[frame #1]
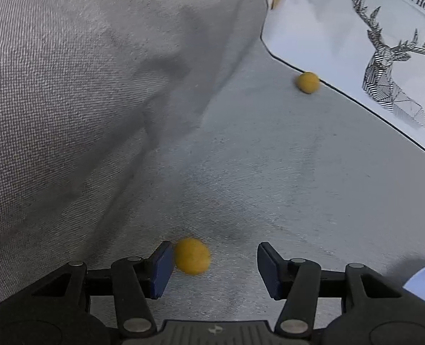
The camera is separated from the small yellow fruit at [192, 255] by 18 cm.
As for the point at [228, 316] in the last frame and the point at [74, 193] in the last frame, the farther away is the point at [228, 316] in the last frame.
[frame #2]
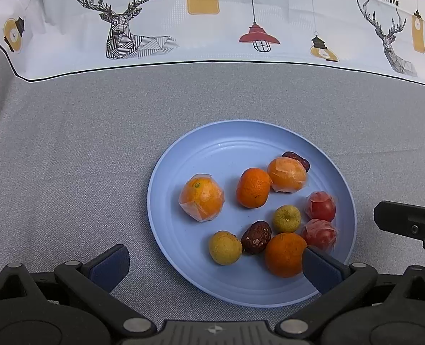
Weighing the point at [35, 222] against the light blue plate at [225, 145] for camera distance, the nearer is the point at [35, 222].
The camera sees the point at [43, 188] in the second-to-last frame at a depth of 11 cm.
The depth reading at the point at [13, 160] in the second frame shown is 26 cm.
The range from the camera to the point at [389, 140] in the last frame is 34 cm.
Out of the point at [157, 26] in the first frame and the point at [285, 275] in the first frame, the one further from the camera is the point at [157, 26] in the first frame.
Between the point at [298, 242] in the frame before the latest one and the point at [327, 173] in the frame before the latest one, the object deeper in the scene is the point at [327, 173] in the frame before the latest one.
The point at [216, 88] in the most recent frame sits 36 cm from the camera.
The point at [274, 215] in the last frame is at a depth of 23 cm.
